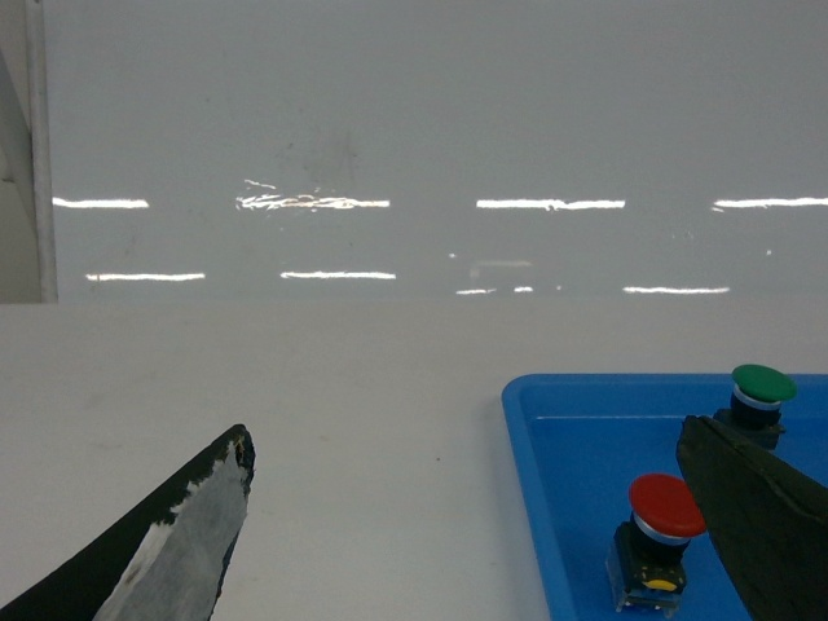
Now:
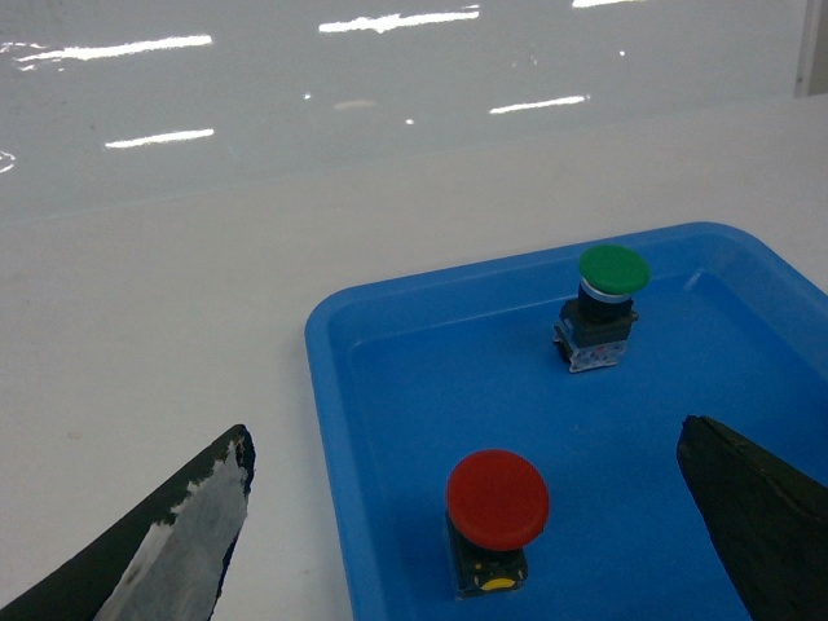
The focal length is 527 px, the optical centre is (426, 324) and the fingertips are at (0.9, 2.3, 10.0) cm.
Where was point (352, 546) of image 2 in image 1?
[545, 555]
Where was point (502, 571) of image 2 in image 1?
[665, 575]
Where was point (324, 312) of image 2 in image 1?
[516, 386]
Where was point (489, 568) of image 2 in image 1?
[654, 570]
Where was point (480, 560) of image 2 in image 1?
[646, 564]
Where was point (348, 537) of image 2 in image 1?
[542, 548]
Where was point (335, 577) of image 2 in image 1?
[523, 588]
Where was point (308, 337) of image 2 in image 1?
[504, 401]
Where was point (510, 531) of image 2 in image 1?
[680, 523]
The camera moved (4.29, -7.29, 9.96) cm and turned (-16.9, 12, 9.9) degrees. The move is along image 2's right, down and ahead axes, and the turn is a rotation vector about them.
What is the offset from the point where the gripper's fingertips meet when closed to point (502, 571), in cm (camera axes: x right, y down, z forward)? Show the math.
Match in image 1: (665, 575)
Lens distortion: small
With the camera's turn undone = (665, 575) rotated by (16.9, -12, -9.9) degrees = (550, 365)
Shift in y = 365 - 571 = -206 px
Pixels from centre = 365 - 324 = 41 px
Depth = (focal length * move down - pixels from centre * move ahead) / shift = (527 * (-7.29) - 41 * 9.96) / (-206) = (-3841.83 - 408.36) / (-206) = -4250.19 / (-206) = 20.6 cm
Right of the camera = (x - centre x) * depth / focal length = (502 - 426) * 20.6 / 527 = 3.0 cm
Down from the camera = (y - centre y) * depth / focal length = (571 - 324) * 20.6 / 527 = 9.7 cm
Offset = (right, down, depth) - fingertips = (3.0, 9.7, 20.6) - (0.9, 2.3, 10.0) = (2.1, 7.4, 10.6) cm
Between the fingers? no
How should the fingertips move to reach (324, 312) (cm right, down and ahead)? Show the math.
Match in image 1: (516, 386)
Lens distortion: small
With the camera's turn undone = (516, 386) rotated by (16.9, -12, -9.9) degrees = (401, 223)
Shift in y = 223 - 312 = -89 px
Pixels from centre = 223 - 324 = -101 px
Depth = (focal length * move down - pixels from centre * move ahead) / shift = (527 * (-7.29) - (-101) * 9.96) / (-89) = (-3841.83 - (-1005.96)) / (-89) = -2835.87 / (-89) = 31.9 cm
Right of the camera = (x - centre x) * depth / focal length = (324 - 426) * 31.9 / 527 = -6.2 cm
Down from the camera = (y - centre y) * depth / focal length = (312 - 324) * 31.9 / 527 = -0.7 cm
Offset = (right, down, depth) - fingertips = (-6.2, -0.7, 31.9) - (0.9, 2.3, 10.0) = (-7.1, -3.0, 21.9) cm
Between the fingers? no
